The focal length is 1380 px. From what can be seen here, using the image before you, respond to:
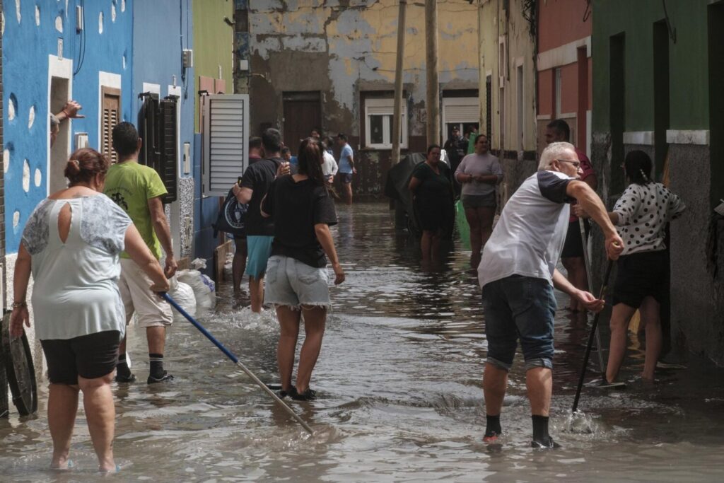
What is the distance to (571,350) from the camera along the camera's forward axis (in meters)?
11.1

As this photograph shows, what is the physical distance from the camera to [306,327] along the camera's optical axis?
9.15 meters

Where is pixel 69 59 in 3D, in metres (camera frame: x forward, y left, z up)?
(11.10, 2.35, 1.46)

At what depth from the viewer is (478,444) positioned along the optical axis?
7547mm

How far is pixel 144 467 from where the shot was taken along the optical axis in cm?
704

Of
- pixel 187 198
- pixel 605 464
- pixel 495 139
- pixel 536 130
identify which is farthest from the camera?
pixel 495 139

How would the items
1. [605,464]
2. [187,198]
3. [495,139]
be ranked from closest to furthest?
1. [605,464]
2. [187,198]
3. [495,139]

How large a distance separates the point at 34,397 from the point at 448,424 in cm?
257

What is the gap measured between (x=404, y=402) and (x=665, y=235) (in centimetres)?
245

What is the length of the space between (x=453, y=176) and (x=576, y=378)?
14802 mm

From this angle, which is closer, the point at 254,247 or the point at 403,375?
the point at 403,375

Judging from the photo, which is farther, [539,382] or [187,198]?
[187,198]

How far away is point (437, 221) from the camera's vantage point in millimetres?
18891

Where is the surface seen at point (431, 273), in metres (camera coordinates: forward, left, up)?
(17.80, -0.90, -0.41)

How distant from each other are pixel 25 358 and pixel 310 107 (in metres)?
30.1

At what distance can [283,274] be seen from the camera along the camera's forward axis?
9.02 meters

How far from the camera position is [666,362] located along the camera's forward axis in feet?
34.3

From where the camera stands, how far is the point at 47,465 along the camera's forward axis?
7.03 meters

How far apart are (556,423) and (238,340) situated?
4.41 metres

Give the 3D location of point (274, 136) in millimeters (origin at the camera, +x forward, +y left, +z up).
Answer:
(12430, 786, 942)

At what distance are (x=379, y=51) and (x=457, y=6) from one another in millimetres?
2486

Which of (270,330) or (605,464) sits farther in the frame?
(270,330)

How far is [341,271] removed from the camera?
8969 mm
